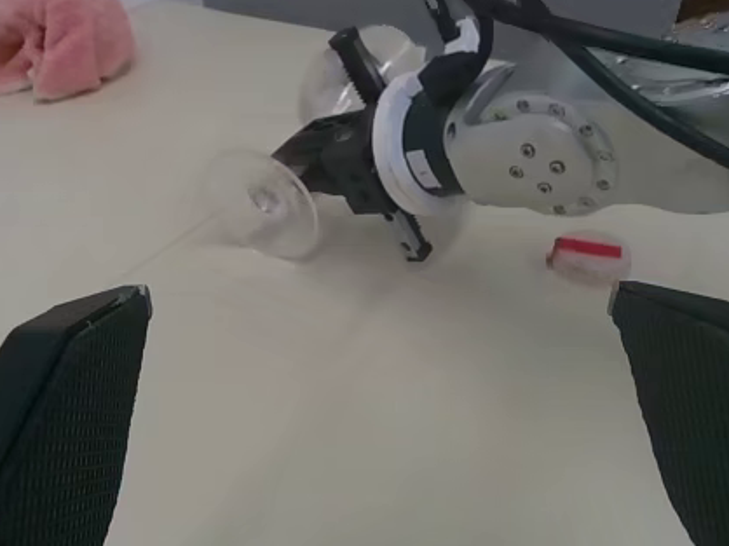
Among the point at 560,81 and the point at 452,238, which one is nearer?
the point at 560,81

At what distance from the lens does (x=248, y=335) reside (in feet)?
1.041

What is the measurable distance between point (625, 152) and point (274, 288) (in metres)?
0.179

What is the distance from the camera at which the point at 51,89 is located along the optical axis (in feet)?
1.749

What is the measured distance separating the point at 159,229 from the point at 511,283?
7.71 inches

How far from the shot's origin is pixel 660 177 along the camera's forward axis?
23.5 centimetres

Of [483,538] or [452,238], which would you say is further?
[452,238]

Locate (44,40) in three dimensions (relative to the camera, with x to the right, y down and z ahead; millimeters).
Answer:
(-261, -189, 538)

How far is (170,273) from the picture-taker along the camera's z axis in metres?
0.354

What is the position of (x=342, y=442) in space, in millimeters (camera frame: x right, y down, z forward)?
(-9, 66, 271)

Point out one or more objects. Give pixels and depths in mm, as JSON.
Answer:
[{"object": "red cap", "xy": [583, 255], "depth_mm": 356}]

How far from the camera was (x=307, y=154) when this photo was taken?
1.129 ft

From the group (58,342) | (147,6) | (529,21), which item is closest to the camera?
(58,342)

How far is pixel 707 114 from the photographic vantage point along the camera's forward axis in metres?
0.211

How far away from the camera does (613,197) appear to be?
0.251 m

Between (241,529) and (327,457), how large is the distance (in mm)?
43

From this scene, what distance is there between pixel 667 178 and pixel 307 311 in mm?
168

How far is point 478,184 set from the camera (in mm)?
285
